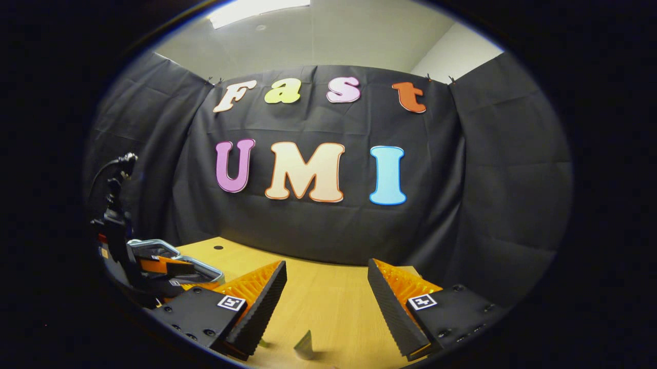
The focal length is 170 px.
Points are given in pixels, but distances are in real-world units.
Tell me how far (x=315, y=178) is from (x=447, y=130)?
0.81m

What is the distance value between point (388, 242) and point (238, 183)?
2.693 feet

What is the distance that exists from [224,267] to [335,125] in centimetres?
94.1

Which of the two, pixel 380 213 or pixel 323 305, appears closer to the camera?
pixel 323 305

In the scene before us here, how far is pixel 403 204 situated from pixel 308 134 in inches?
24.01

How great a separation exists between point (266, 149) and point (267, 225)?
0.44 meters

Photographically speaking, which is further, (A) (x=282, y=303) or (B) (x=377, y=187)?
(B) (x=377, y=187)

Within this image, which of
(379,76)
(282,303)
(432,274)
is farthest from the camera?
(379,76)

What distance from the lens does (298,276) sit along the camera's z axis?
591mm

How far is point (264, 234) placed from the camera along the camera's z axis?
774mm

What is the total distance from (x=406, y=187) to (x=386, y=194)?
4.32 inches

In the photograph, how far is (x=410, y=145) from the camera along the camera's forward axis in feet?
2.41

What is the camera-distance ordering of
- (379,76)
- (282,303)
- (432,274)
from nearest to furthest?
(282,303) < (432,274) < (379,76)

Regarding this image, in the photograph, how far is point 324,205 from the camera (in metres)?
0.75

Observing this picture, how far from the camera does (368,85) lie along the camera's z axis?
2.583 ft

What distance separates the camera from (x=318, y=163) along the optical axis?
30.21 inches

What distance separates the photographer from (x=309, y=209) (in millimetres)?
751

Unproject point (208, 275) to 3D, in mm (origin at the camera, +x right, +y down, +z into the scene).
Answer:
(-416, 339, 364)

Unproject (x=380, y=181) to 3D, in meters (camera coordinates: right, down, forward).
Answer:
(0.236, -0.041, 0.737)

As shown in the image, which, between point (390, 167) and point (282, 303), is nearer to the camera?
point (282, 303)

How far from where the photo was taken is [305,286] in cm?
52.0

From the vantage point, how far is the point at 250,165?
2.529ft

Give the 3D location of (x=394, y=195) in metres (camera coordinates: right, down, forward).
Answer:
(0.304, 0.035, 0.724)
